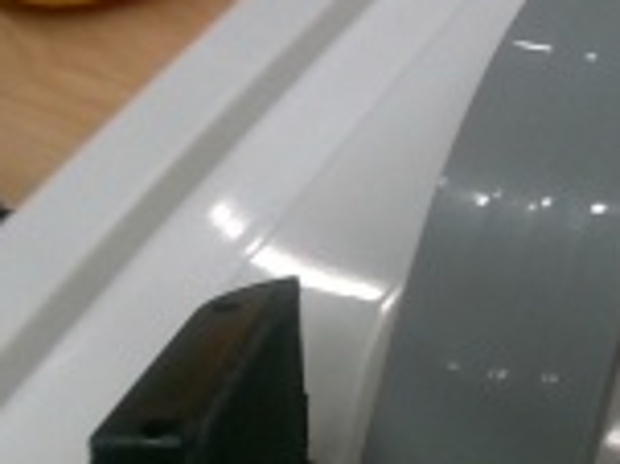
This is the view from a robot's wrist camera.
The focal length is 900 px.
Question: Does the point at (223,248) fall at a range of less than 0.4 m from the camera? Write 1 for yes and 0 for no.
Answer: 1

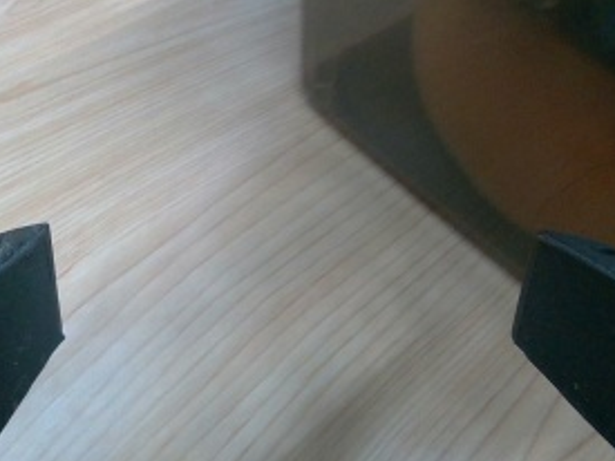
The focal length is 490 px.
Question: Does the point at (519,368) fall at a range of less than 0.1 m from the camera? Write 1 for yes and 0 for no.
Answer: 0

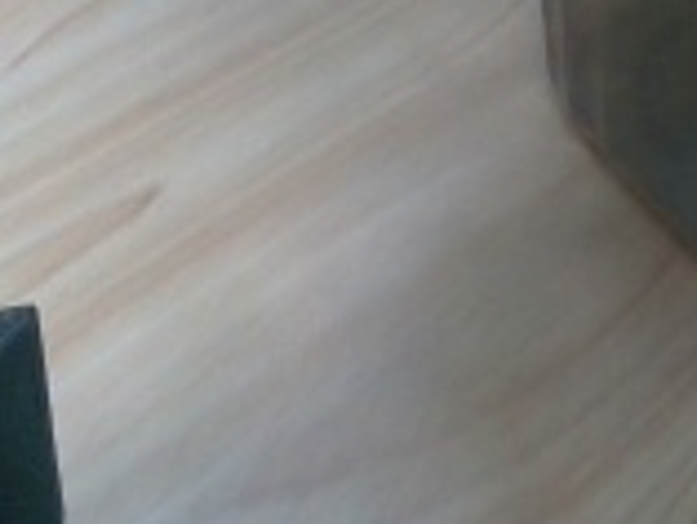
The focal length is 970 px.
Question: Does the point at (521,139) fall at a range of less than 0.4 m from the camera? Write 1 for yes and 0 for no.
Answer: 1

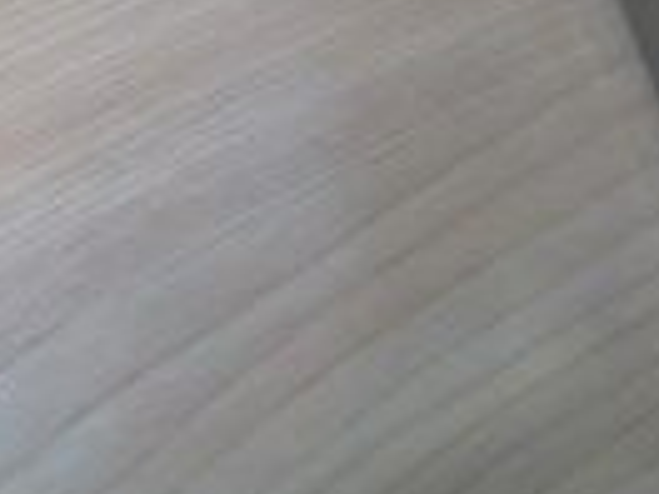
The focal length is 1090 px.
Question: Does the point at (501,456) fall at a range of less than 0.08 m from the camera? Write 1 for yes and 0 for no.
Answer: 0

